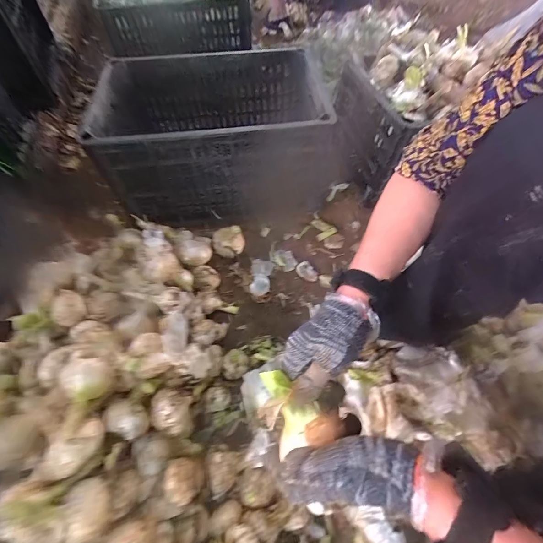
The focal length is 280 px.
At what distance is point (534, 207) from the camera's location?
0.608 feet

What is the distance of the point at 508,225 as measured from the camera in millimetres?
203

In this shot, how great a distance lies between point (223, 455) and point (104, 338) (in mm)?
233

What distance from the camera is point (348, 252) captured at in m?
0.616

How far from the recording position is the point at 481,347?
47.6cm

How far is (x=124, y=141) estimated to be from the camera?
17.42 inches

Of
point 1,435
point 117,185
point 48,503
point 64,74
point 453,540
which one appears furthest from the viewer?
point 64,74

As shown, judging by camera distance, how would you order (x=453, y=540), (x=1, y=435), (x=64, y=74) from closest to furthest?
(x=453, y=540) < (x=1, y=435) < (x=64, y=74)

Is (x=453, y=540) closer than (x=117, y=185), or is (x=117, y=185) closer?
(x=453, y=540)

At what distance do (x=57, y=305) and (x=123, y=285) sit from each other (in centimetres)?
9.5

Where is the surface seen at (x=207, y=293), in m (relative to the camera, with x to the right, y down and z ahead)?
(-0.116, 0.039, 0.504)

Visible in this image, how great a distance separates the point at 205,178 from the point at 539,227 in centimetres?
50.2

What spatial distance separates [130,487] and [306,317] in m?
0.358

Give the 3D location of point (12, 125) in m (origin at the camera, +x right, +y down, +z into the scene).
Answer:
(-0.543, -0.306, 0.582)

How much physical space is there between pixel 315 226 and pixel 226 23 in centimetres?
59.7

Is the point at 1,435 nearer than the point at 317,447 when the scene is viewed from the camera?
No

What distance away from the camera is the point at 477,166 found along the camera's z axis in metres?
0.234

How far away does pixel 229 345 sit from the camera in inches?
19.95

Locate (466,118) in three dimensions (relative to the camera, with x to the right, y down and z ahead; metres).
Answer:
(0.172, -0.135, 0.245)

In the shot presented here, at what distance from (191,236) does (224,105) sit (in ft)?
1.083

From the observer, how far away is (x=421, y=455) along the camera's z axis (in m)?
0.234

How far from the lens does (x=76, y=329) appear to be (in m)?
0.410
